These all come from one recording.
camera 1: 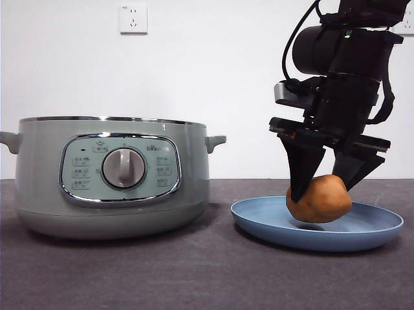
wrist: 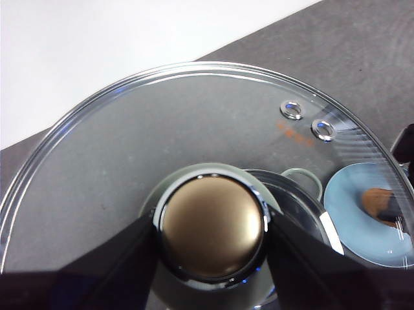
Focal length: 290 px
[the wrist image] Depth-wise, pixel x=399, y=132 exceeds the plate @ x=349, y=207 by 3.3 in.
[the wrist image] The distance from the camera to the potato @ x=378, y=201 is 20.4 in.
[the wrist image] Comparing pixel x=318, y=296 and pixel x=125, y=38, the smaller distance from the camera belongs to pixel x=318, y=296.
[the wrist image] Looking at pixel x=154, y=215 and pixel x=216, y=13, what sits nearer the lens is pixel x=154, y=215.
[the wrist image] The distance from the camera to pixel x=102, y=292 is 2.9 in.
